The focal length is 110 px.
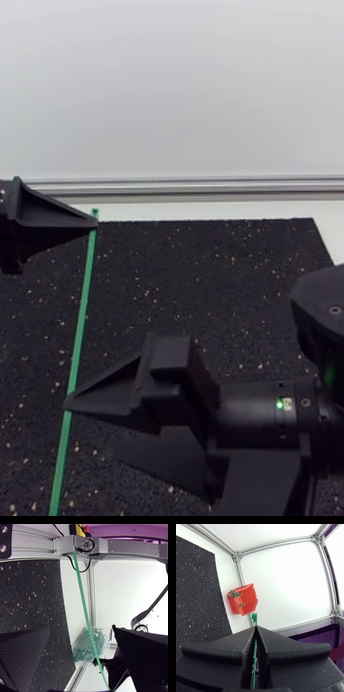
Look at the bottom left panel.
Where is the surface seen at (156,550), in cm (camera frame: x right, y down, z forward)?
(19.4, -15.1, 20.3)

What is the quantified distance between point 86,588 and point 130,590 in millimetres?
305

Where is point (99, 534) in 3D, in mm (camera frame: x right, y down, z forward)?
(398, -1906, 2242)

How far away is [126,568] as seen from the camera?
627 millimetres

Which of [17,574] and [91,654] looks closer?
[17,574]

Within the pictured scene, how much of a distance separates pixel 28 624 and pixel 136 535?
291.9 cm

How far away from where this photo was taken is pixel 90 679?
605 millimetres

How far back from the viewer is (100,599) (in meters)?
0.768

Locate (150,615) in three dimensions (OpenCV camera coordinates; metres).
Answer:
(0.179, 0.022, 0.248)

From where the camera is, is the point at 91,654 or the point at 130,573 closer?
the point at 91,654

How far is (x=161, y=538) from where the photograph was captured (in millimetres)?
1732

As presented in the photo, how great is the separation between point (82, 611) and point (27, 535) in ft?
1.709

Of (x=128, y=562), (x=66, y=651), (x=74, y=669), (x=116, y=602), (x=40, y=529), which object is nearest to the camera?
(x=40, y=529)

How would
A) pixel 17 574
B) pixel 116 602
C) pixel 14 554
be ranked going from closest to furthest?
1. pixel 14 554
2. pixel 17 574
3. pixel 116 602

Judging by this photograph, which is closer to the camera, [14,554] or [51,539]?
[14,554]

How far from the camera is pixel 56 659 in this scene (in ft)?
1.216

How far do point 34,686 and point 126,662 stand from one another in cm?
33.1

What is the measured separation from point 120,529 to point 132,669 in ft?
9.705

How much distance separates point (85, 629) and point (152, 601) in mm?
509

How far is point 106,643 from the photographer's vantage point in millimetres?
498

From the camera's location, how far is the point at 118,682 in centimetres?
18.6

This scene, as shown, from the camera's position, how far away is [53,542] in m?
0.263

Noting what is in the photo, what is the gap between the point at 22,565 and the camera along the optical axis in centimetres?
20.6
